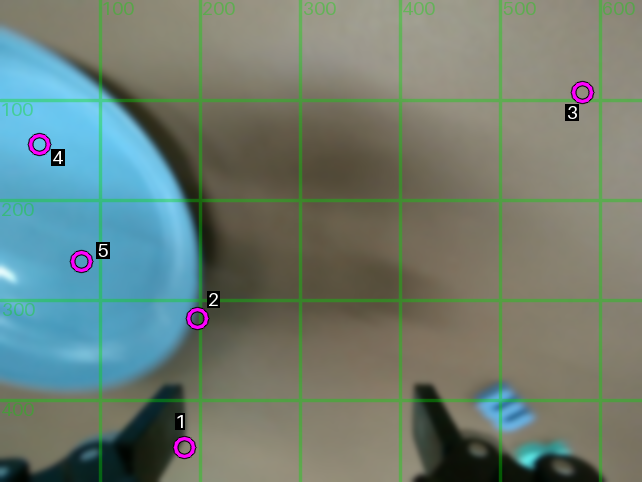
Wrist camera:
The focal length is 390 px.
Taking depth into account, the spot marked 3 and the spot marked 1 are 335 millimeters apart.
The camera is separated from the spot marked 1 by 291 millimeters.
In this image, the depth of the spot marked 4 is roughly 192 millimeters.
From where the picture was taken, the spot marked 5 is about 218 millimeters away.
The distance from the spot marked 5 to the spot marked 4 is 65 millimeters.
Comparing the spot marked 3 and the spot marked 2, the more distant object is the spot marked 2.
